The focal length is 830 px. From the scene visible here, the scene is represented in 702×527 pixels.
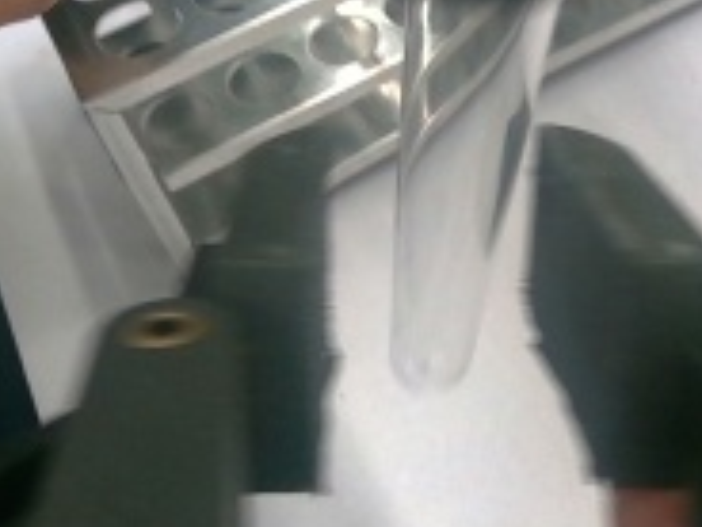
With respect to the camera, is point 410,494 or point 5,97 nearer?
point 410,494

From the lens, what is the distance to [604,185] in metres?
0.089

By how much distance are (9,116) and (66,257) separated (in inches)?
2.73

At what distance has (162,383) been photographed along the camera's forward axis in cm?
6.8

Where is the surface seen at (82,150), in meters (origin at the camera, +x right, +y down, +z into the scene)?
(-0.086, -0.037, 0.267)

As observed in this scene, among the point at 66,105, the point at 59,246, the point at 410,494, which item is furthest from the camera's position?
the point at 66,105

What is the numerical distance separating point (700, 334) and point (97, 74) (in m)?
0.141

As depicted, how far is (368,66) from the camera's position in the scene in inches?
8.26

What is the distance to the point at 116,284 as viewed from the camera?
0.775 feet

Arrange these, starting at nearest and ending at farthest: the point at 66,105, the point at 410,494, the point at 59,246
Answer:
the point at 410,494
the point at 59,246
the point at 66,105

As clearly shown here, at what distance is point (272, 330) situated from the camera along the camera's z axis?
3.19 inches

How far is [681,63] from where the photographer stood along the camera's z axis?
0.248 meters

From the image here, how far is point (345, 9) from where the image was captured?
0.219 meters

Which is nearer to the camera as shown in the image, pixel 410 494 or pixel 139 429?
pixel 139 429

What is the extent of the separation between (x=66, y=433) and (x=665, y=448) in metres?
0.054

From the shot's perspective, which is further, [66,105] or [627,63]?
[66,105]

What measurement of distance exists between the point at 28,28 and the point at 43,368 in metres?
0.146

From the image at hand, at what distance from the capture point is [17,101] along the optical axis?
28.6cm

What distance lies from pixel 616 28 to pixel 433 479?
0.470 ft

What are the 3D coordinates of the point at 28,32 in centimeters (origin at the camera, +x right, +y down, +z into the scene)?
(-11.9, -8.6, 30.5)

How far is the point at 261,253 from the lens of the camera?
83 millimetres

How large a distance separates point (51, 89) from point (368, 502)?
0.183 metres

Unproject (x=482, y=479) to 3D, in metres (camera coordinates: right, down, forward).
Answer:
(0.030, 0.048, 0.189)
